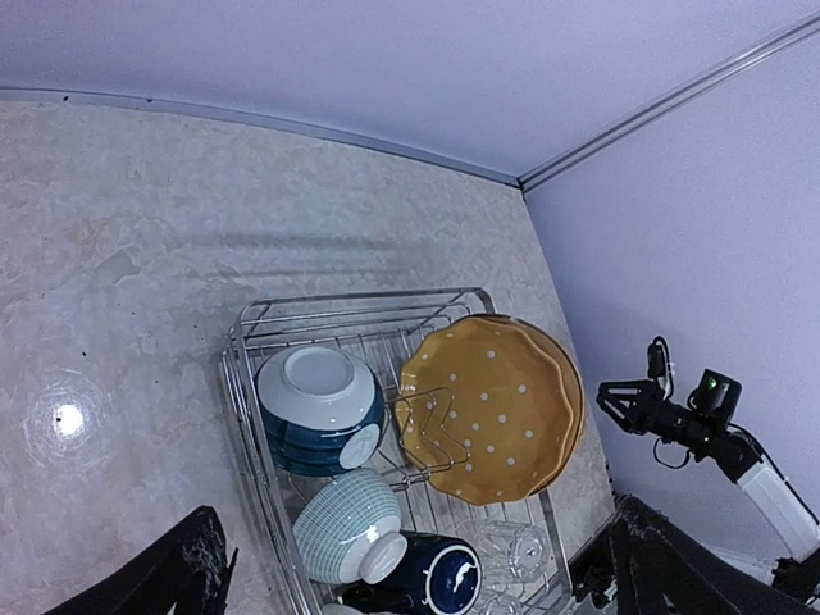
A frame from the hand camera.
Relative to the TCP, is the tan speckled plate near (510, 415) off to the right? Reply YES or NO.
YES.
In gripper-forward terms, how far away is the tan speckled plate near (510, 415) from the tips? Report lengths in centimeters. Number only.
28.4
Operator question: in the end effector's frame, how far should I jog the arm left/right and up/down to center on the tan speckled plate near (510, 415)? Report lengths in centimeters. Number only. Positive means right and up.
(10.0, -20.2)
